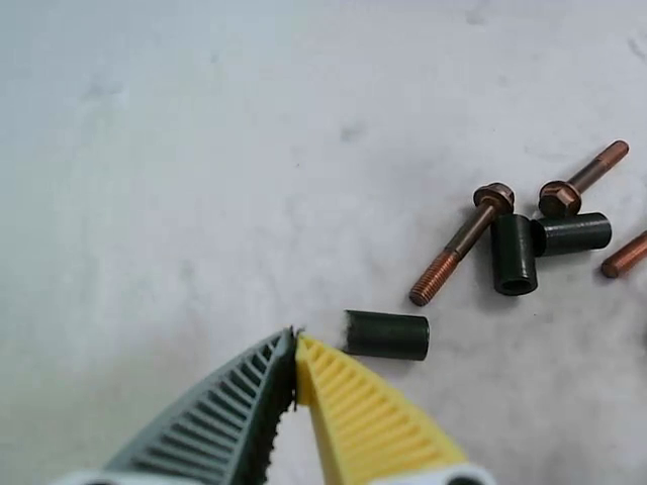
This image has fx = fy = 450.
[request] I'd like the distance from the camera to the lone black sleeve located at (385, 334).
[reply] I'd estimate 7.0 inches.
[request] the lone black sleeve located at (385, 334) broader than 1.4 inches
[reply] No.
